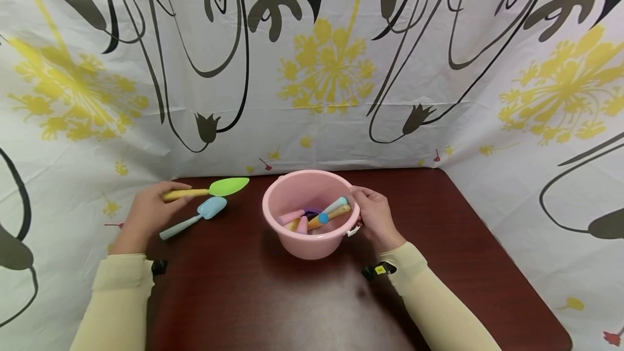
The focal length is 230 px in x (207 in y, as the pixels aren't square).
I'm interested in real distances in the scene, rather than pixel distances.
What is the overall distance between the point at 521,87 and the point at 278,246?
2.335 feet

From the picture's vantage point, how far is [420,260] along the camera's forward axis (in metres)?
0.43

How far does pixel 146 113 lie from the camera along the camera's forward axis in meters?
0.60

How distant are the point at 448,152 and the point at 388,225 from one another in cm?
48.3

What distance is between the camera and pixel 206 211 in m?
0.70

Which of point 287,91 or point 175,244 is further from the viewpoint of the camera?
point 175,244

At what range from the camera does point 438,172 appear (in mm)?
853

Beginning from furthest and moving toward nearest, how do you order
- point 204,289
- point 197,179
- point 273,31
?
point 197,179, point 204,289, point 273,31

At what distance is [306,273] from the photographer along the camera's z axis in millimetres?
568

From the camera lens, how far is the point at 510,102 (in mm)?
552

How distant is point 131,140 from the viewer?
0.62 meters

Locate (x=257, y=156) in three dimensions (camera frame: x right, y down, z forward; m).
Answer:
(-0.159, -0.067, 0.747)

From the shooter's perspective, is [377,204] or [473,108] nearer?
[377,204]

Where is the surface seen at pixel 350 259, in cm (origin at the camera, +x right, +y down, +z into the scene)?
(11.2, 23.9, 59.4)

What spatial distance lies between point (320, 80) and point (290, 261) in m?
0.51

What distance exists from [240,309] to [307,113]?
55.4 centimetres

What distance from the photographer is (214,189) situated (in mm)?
586

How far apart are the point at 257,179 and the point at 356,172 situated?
0.37m

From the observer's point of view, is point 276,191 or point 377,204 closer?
point 377,204

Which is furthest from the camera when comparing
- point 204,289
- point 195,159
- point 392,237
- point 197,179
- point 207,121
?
point 197,179

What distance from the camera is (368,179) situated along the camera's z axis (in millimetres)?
895

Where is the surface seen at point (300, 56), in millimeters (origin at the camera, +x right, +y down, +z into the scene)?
(-14, -299, 530)

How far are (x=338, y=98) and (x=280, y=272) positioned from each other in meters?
0.51
